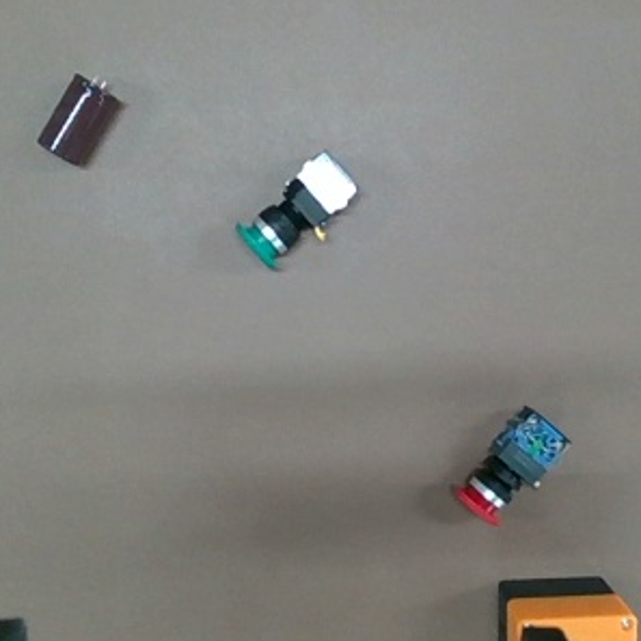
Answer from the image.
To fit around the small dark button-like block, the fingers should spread 3.1 centimetres.
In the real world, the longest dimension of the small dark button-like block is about 5.3 centimetres.
